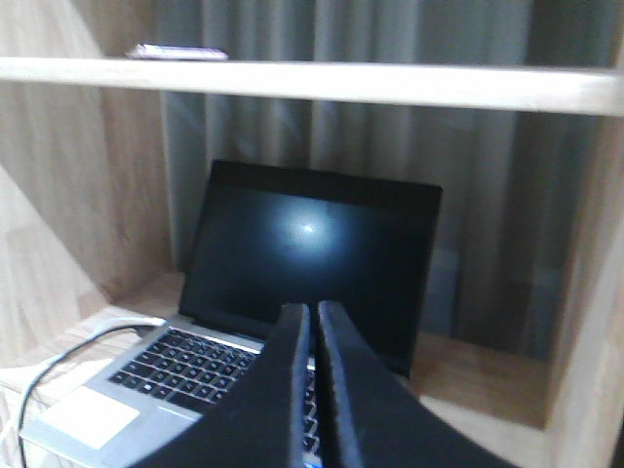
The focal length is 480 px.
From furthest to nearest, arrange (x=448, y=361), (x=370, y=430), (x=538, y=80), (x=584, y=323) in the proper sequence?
(x=448, y=361), (x=584, y=323), (x=538, y=80), (x=370, y=430)

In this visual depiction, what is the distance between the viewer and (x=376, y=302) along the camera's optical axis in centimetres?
53.8

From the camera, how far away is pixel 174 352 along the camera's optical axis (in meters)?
0.548

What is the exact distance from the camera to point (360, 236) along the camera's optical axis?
555mm

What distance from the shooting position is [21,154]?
52.4 cm

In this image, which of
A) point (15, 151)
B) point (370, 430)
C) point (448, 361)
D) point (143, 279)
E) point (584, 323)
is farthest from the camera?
point (143, 279)

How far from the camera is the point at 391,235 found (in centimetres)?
54.2

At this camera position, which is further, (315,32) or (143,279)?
(143,279)

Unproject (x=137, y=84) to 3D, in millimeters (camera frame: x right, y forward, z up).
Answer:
(-130, 348, 97)

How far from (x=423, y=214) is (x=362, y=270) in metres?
0.093

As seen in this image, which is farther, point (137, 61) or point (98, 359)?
point (98, 359)

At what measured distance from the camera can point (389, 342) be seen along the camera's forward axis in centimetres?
52.6

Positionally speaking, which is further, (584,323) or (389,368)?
(389,368)

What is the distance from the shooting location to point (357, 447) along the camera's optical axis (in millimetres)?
62

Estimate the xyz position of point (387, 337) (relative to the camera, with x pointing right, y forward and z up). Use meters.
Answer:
(0.075, 0.528, -0.130)

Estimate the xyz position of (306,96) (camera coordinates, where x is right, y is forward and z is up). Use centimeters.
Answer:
(-0.7, 29.8, 7.6)

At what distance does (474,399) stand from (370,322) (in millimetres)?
129

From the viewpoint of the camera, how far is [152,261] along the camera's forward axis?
745 mm

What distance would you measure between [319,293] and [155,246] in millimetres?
314

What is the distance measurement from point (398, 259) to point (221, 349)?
22.6cm

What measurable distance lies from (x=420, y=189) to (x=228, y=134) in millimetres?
331

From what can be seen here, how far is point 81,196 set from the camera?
1.979 ft

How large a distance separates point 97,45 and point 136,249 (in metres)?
0.282
